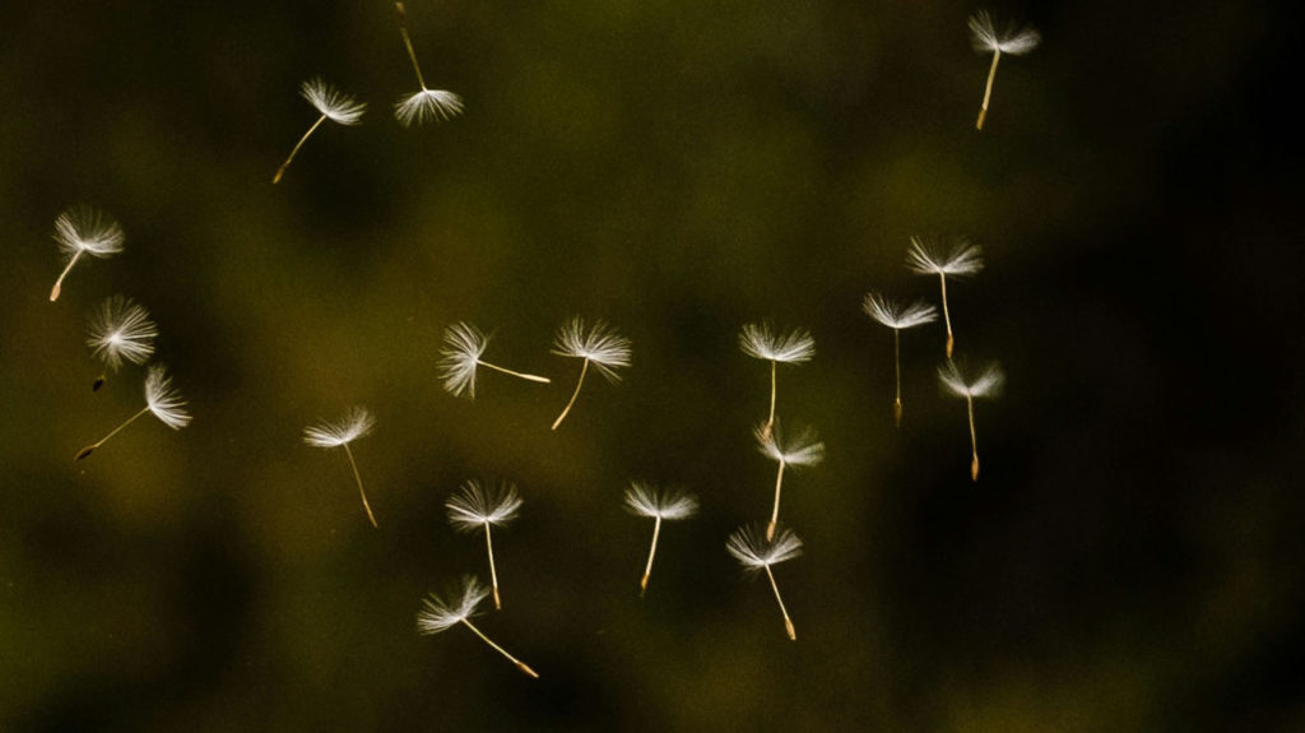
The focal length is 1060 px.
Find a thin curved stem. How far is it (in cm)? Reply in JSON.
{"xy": [899, 376], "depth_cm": 12.6}
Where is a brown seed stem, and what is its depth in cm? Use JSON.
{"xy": [361, 486], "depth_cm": 12.5}
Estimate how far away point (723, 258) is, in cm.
12.6
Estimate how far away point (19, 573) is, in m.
0.12
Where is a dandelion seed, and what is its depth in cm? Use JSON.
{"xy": [899, 324], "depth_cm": 12.4}
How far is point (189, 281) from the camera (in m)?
0.12
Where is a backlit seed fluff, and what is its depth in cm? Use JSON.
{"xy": [84, 239], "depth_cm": 12.1}
